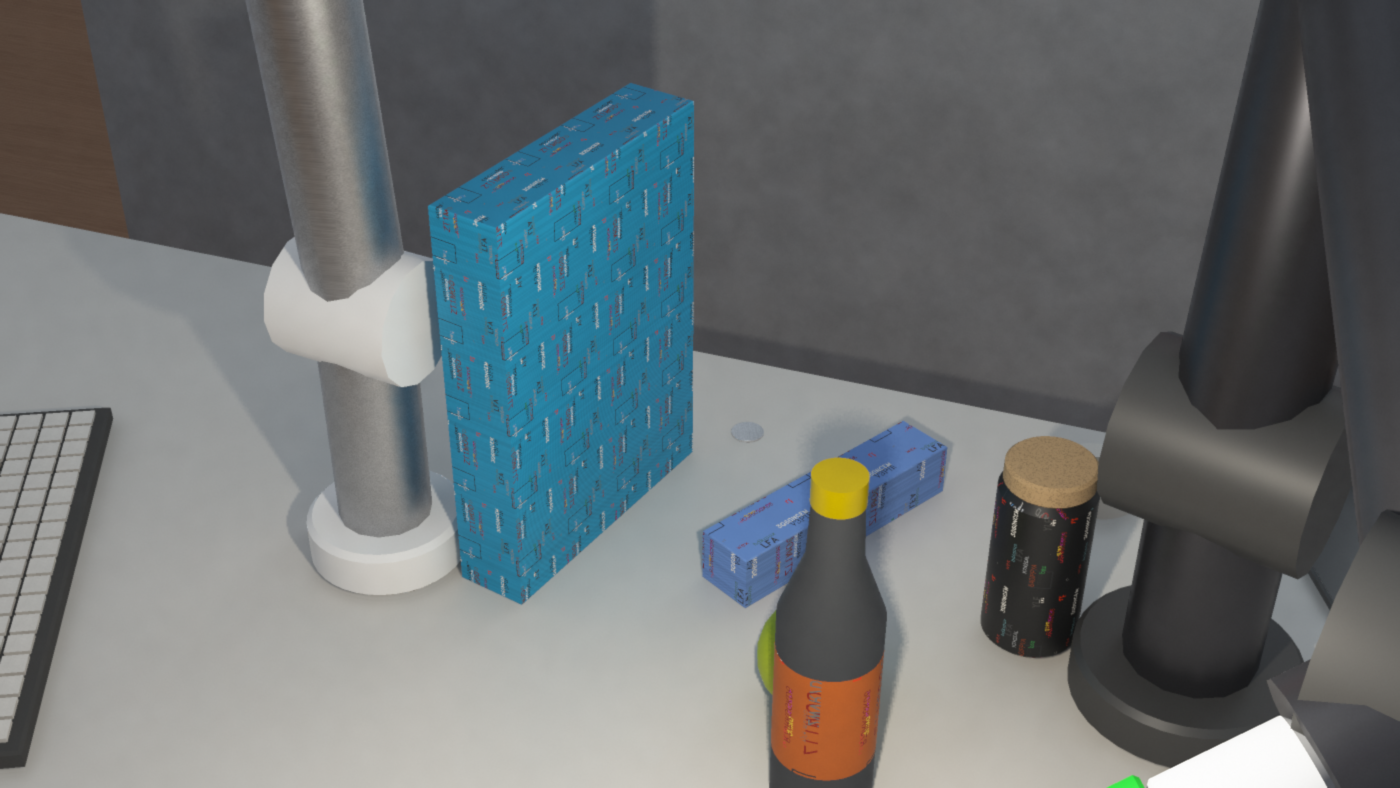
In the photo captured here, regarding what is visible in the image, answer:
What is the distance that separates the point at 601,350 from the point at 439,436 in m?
0.23

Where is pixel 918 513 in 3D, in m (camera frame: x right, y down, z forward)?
(0.155, 0.085, 1.245)

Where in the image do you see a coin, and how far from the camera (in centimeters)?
(747, 432), 132.1 centimeters

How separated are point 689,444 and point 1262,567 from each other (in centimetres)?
44.8

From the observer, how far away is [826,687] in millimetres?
943

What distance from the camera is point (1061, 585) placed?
1.08m

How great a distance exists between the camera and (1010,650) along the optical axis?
1.12 meters

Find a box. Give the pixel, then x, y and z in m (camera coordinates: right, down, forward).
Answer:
(780, 519), at (0.054, 0.084, 1.174)

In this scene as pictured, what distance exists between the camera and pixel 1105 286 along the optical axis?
165.6cm

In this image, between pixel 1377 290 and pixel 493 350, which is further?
pixel 493 350

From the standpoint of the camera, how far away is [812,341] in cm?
180.3

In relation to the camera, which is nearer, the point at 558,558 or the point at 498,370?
the point at 498,370

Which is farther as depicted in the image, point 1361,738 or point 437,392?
point 437,392

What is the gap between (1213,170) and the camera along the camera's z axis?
1559 millimetres

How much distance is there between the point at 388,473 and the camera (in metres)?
1.14

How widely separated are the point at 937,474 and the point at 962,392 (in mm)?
536

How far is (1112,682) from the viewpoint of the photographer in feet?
3.46

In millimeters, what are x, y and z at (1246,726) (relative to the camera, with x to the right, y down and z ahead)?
(319, 194, 1026)

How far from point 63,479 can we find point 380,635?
28.2 centimetres
